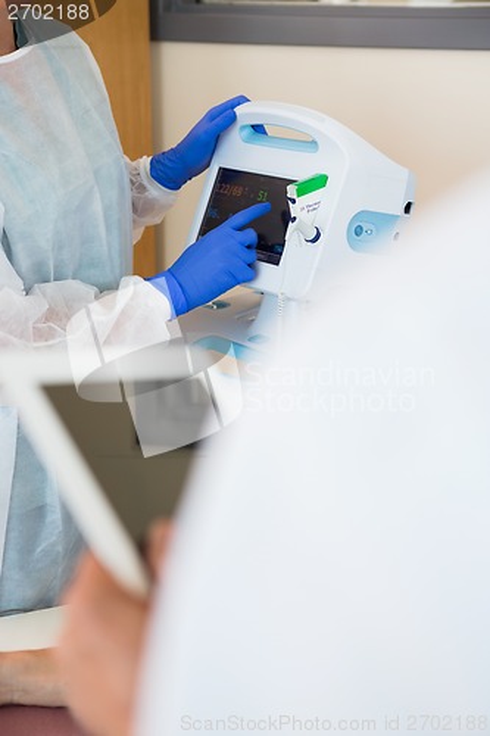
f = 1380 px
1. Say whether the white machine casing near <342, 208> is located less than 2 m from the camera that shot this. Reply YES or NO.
YES
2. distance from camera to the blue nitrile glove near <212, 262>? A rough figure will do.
Roughly 1.5 m
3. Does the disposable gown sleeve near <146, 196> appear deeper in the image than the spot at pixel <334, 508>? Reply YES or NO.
YES
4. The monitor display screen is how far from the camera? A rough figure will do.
Roughly 1.6 m
